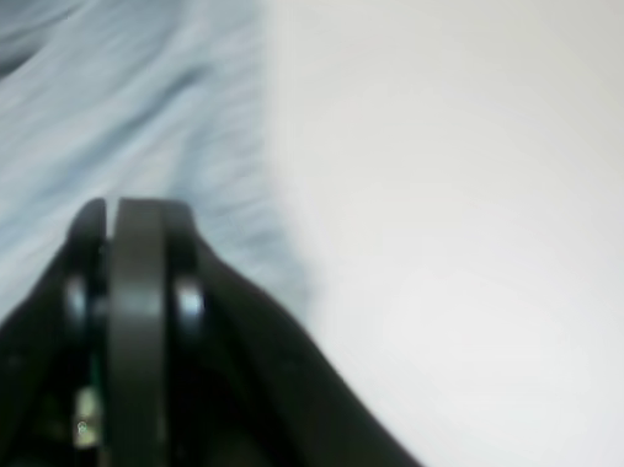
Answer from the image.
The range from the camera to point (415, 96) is 8.4 inches.
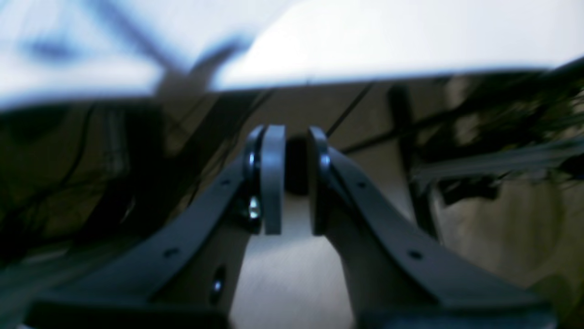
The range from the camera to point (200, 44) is 7.0 inches.
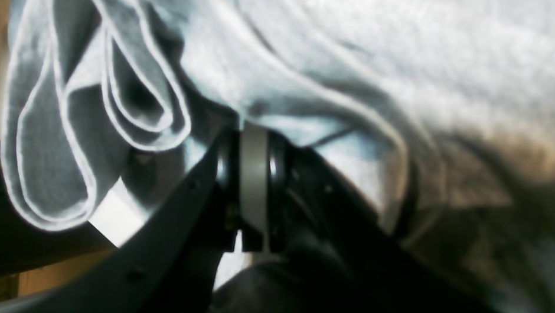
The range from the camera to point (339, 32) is 3.6 inches.
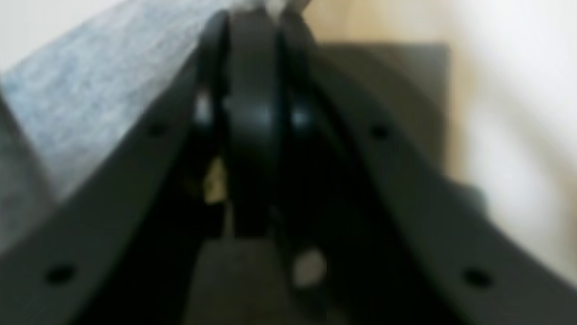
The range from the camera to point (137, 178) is 3.0 inches.
